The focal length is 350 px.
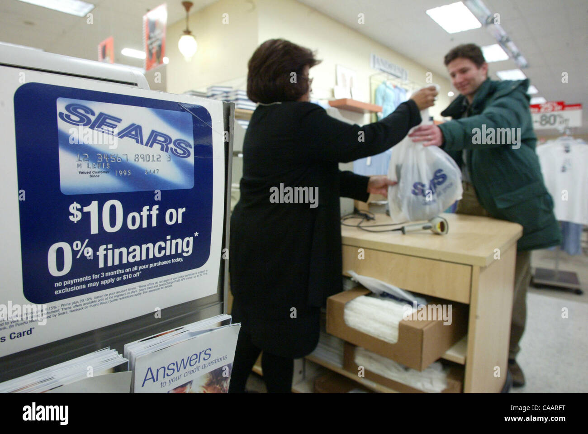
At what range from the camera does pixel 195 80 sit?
416 centimetres

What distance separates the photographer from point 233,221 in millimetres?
1276

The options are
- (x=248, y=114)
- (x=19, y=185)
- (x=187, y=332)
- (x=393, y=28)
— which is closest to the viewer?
(x=19, y=185)

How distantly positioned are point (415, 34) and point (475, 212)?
362cm

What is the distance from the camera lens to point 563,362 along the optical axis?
2143 mm

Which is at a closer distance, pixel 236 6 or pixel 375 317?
pixel 375 317

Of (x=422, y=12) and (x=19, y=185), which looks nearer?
(x=19, y=185)

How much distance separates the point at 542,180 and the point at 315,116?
1184 millimetres

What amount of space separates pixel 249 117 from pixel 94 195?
2.90m

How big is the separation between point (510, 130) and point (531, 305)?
7.53ft

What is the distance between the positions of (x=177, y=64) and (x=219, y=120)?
14.9 feet

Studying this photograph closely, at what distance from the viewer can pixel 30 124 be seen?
32 centimetres

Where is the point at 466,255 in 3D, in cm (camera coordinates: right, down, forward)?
(51, 11, 104)

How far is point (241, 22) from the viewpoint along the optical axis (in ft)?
11.5

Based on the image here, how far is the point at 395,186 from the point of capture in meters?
1.42

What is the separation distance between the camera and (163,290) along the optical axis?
1.39 feet

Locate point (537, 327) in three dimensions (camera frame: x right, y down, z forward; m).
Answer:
(1.84, 0.83, 2.66)

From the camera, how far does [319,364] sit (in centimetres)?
168

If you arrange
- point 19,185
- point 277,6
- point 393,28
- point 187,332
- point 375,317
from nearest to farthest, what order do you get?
point 19,185, point 187,332, point 375,317, point 277,6, point 393,28

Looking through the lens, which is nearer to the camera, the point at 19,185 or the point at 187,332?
the point at 19,185

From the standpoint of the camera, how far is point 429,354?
1.01 metres

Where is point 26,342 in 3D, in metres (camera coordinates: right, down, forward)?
(-0.26, 0.12, 0.34)

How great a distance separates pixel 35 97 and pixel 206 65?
159 inches
